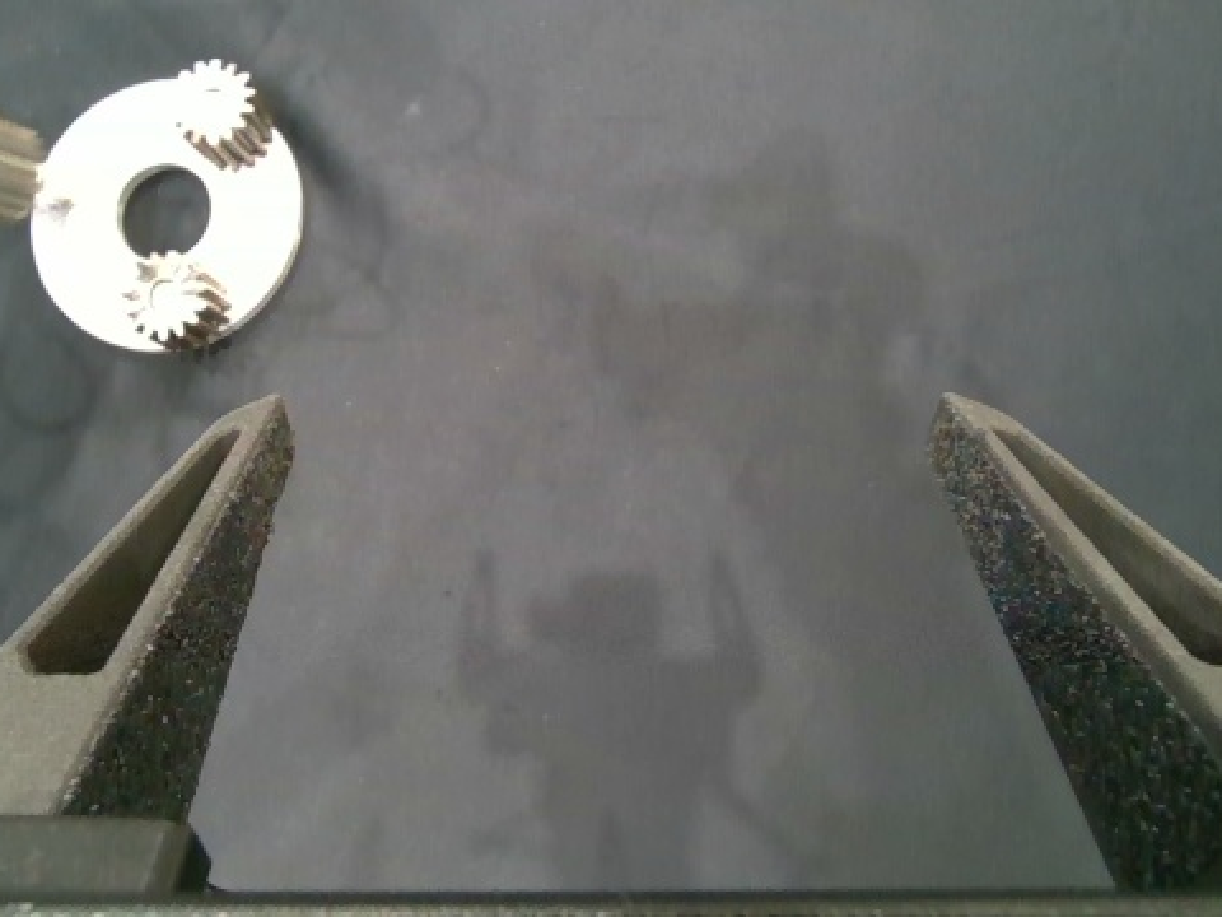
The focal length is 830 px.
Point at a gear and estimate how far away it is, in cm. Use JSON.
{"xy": [225, 126], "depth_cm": 37.9}
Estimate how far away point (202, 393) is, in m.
0.401
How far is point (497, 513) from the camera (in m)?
0.383
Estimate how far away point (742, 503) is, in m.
0.374
